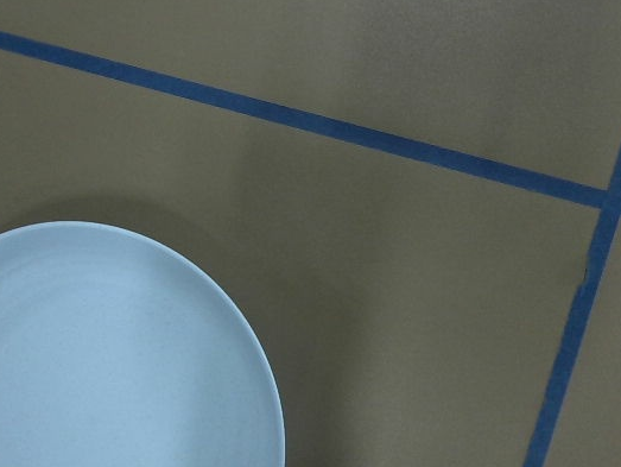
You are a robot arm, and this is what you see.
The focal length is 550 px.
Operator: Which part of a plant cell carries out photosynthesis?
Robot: The chloroplast
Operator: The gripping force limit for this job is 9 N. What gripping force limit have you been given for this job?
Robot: My gripping force limit for this job is 9 N.
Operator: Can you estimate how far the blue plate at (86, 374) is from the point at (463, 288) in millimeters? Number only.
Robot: 212
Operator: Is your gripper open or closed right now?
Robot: I can't tell, because no part of my gripper is visible in this photo.
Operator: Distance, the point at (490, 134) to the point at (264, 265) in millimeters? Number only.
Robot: 139
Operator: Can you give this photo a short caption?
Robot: Pale round dish on a blue-lined surface
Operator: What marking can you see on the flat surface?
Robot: Dark blue straight lines run across it and meet near the right edge.
